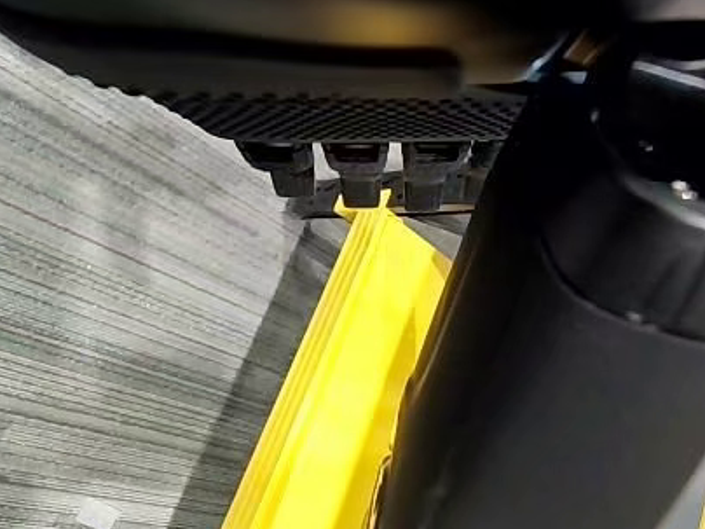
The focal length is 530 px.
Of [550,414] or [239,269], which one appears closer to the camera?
[550,414]

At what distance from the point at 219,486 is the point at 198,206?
36.7 centimetres

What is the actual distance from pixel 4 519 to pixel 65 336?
7.53 inches

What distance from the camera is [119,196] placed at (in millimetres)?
607

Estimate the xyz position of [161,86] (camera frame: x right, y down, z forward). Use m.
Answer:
(-0.025, -0.023, 0.071)

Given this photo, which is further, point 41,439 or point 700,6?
point 41,439

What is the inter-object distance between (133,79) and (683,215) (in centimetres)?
6.8

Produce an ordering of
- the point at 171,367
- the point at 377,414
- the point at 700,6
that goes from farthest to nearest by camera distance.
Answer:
1. the point at 171,367
2. the point at 377,414
3. the point at 700,6

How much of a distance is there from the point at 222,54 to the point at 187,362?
660 mm

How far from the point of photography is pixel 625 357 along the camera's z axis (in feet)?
0.213

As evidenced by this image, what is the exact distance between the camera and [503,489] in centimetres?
8.3

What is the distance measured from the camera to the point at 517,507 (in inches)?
3.32

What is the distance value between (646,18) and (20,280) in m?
0.629

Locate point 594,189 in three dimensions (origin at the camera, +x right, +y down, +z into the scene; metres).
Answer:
(0.028, -0.009, 0.059)

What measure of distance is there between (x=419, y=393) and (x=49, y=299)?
0.589 meters

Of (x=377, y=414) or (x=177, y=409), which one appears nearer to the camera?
(x=377, y=414)

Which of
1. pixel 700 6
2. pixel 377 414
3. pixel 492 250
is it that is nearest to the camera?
pixel 700 6

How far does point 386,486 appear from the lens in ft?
0.344

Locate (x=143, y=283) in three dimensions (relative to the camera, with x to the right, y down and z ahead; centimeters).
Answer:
(-23.9, 2.2, 63.5)

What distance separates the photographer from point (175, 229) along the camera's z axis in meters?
0.647

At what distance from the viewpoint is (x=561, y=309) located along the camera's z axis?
64mm

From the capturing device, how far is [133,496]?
0.659 metres

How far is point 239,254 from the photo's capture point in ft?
2.300
